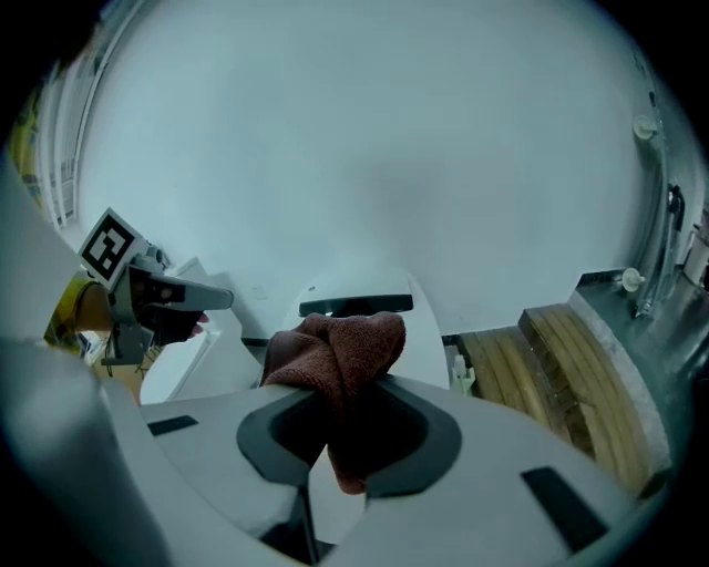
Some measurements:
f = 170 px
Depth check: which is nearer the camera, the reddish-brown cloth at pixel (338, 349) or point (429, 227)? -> reddish-brown cloth at pixel (338, 349)
